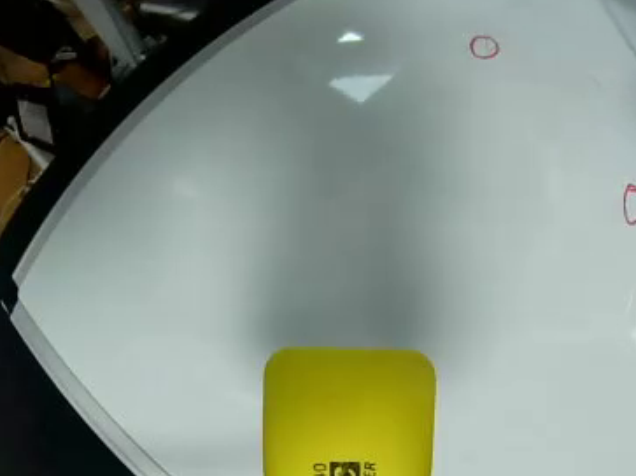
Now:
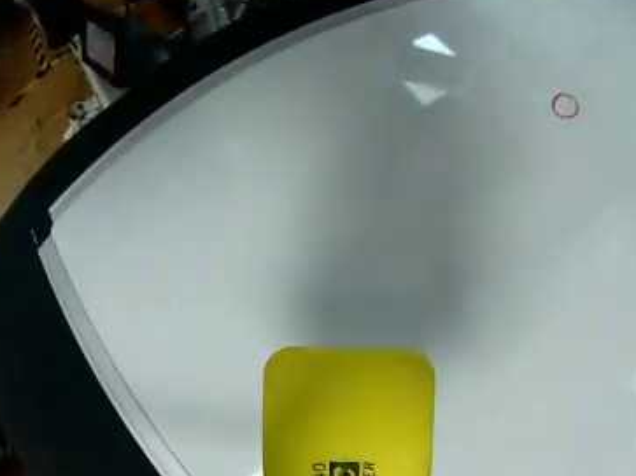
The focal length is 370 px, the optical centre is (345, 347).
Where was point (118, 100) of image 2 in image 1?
[57, 163]
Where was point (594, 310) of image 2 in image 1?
[570, 238]
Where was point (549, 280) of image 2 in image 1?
[515, 220]
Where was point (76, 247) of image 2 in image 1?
[48, 312]
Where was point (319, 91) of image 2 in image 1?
[242, 102]
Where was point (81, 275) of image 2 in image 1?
[58, 336]
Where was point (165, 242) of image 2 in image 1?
[128, 282]
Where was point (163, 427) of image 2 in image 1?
[169, 466]
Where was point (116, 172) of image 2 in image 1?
[69, 230]
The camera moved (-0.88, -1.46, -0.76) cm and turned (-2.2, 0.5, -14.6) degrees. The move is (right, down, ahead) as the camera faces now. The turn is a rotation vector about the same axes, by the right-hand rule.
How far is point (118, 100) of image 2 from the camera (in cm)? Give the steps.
Match in image 1: (57, 163)
Lens distortion: too large to triangulate
Depth ≈ 19.9 cm
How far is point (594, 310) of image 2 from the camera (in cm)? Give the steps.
Match in image 1: (570, 238)
Lens distortion: too large to triangulate
Depth ≈ 20.5 cm
